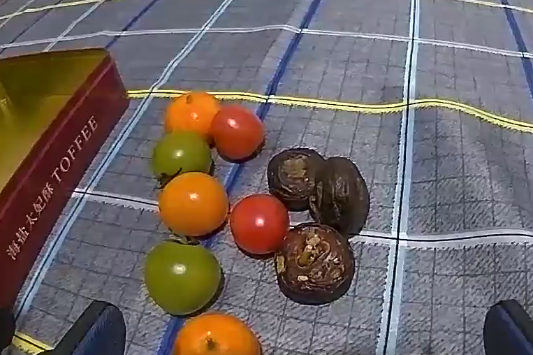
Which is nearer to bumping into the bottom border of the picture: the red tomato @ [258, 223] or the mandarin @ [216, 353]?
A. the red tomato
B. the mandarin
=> B. the mandarin
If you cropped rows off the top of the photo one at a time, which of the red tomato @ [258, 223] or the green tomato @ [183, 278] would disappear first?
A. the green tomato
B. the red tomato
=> B. the red tomato
